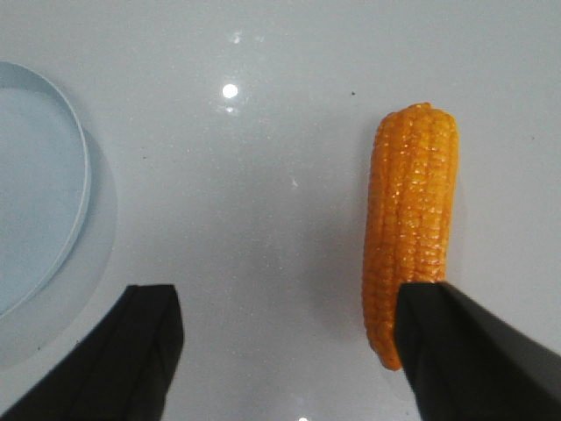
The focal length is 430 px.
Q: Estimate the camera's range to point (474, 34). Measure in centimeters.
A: Roughly 28.1 cm
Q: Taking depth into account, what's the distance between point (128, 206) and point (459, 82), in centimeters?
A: Roughly 22.3 cm
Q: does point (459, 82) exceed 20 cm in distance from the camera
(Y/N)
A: Y
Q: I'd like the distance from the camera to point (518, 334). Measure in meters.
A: Roughly 0.083 m
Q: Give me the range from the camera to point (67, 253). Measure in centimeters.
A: Roughly 27.1 cm
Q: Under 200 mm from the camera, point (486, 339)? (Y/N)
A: Y
